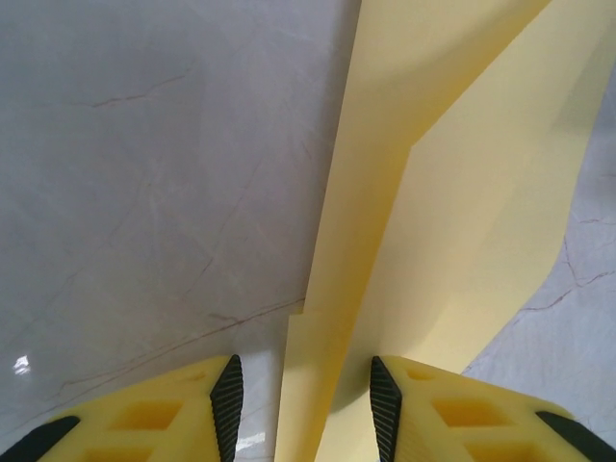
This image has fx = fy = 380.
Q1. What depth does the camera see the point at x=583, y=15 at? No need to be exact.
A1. 4 inches

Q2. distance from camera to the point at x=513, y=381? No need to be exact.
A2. 6 inches

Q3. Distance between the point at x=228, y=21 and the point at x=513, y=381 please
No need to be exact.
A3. 6 inches

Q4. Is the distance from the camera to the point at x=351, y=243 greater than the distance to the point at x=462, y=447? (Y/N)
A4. Y

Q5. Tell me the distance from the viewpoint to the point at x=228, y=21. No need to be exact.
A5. 3 inches

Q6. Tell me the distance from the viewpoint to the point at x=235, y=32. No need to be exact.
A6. 3 inches

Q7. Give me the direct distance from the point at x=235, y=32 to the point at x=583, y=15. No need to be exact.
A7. 4 inches

